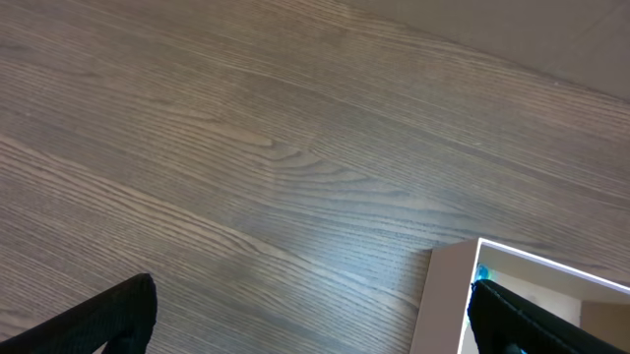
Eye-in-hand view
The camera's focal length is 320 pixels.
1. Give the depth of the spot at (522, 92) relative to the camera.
around 46.1 centimetres
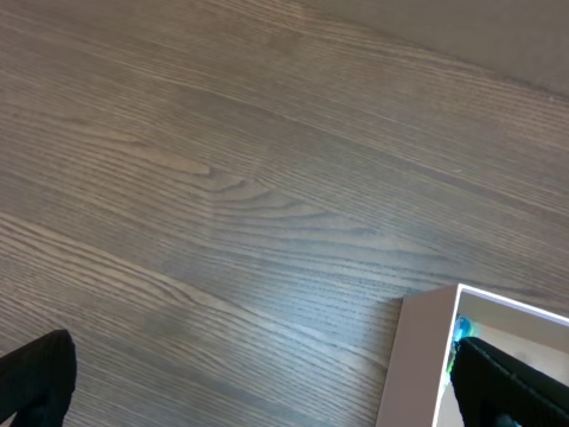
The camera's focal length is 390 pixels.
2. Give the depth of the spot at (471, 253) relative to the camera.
around 41.3 centimetres
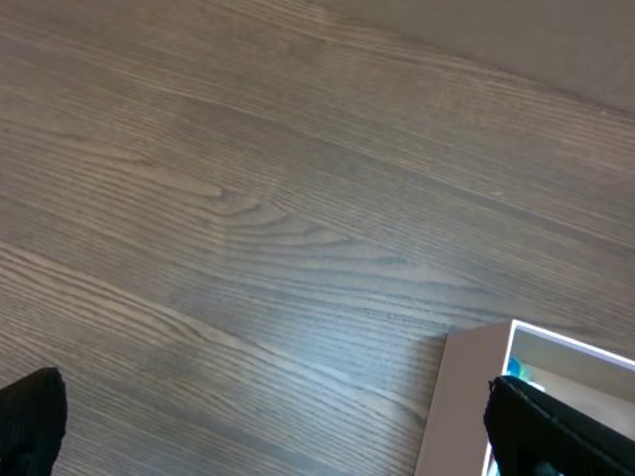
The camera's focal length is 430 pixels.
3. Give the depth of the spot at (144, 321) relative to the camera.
around 36.0 centimetres
